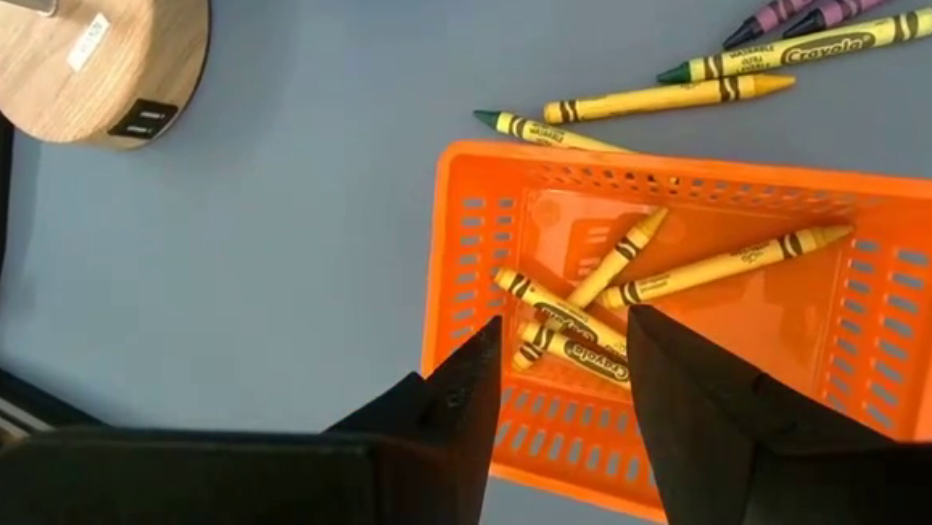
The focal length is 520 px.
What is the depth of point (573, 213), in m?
0.220
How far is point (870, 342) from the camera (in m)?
0.167
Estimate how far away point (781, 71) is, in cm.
19.1
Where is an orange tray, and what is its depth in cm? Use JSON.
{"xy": [841, 318], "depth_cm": 18.9}
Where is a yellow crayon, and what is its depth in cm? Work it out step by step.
Location: (808, 240)
Edges: (600, 303), (851, 227)
Span in the image = sqrt((851 - 600)**2 + (303 - 227)**2) = 262 px
Real span ~ 9.4 cm
Distance = focal length * real span / span in the image = 520 * 9.4 / 262 = 18.7 cm
